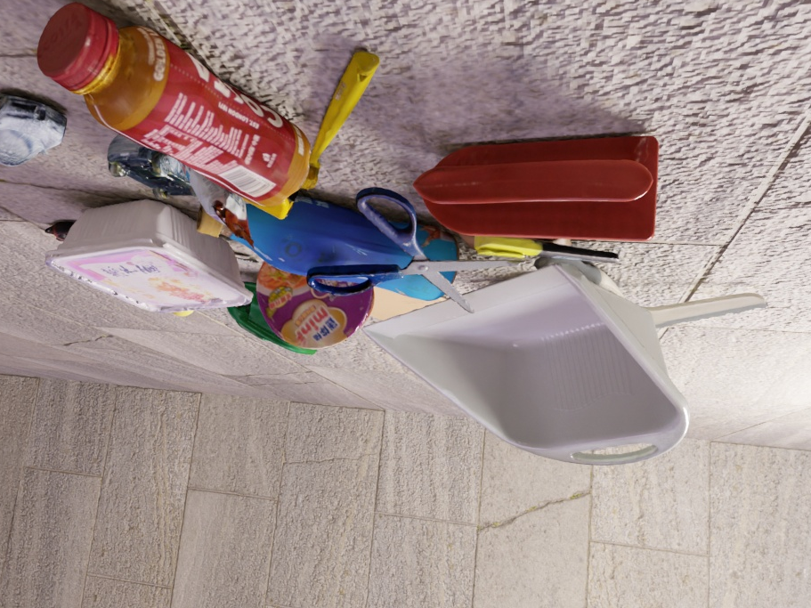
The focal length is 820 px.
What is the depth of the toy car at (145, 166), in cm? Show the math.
Edge pixels: (107, 149), (192, 191)
Physical span parallel to the image plane ≈ 6.9 cm
Span in pixels = √((192 − 107)² + (191 − 149)²) = 95 px
Depth = focal length × physical span / span in pixels = 820 × 6.9 / 95 = 59.6 cm
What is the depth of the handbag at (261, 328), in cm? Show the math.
Edge pixels: (245, 282), (311, 354)
Physical span parallel to the image plane ≈ 12.1 cm
Span in pixels = √((311 − 245)² + (354 − 282)²) = 98 px
Depth = focal length × physical span / span in pixels = 820 × 12.1 / 98 = 101.2 cm
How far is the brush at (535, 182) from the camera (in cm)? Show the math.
Edge pixels: (414, 188), (656, 188)
Physical span parallel to the image plane ≈ 15.2 cm
Span in pixels = 656 − 414 = 242 px
Depth = focal length × physical span / span in pixels = 820 × 15.2 / 242 = 51.5 cm
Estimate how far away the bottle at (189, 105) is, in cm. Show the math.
Edge pixels: (44, 27), (303, 182)
Physical span parallel to the image plane ≈ 17.1 cm
Span in pixels = √((303 − 44)² + (182 − 27)²) = 302 px
Depth = focal length × physical span / span in pixels = 820 × 17.1 / 302 = 46.4 cm
